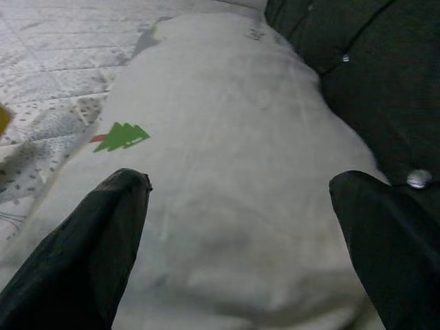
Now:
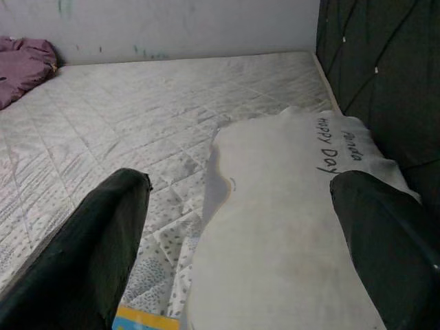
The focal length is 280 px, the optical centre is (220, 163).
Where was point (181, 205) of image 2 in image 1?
[105, 85]
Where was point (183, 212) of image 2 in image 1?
[106, 89]
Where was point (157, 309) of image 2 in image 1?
[62, 152]
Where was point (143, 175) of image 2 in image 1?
on the gripper
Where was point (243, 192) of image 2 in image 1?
[173, 39]
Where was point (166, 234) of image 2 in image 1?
[84, 101]
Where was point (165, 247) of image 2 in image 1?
[81, 110]
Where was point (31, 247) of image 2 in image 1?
out of view
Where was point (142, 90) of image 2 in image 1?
out of view
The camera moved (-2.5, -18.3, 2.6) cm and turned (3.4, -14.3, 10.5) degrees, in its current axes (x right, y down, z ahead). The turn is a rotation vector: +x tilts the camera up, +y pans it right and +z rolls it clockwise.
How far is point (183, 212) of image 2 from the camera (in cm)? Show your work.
In image 1: (106, 89)
Lens distortion: small
Corrected for the turn = (106, 89) rotated by (-3.4, 14.3, -10.5) degrees = (173, 125)
Parallax in y = 125 − 212 = -87 px
Pixels from centre = 125 − 163 = -38 px
Depth = (focal length × move down − pixels from centre × move ahead) ÷ parallax = (280 × (-18.3) − (-38) × 2.6) ÷ (-87) = (-5124 − (-98.8)) ÷ (-87) = -5025.2 ÷ (-87) = 57.8 cm
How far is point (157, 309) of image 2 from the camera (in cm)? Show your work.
In image 1: (62, 152)
Lens distortion: small
Corrected for the turn = (62, 152) rotated by (-3.4, 14.3, -10.5) degrees = (146, 189)
Parallax in y = 189 − 309 = -120 px
Pixels from centre = 189 − 163 = 26 px
Depth = (focal length × move down − pixels from centre × move ahead) ÷ parallax = (280 × (-18.3) − 26 × 2.6) ÷ (-120) = (-5124 − 67.6) ÷ (-120) = -5191.6 ÷ (-120) = 43.3 cm
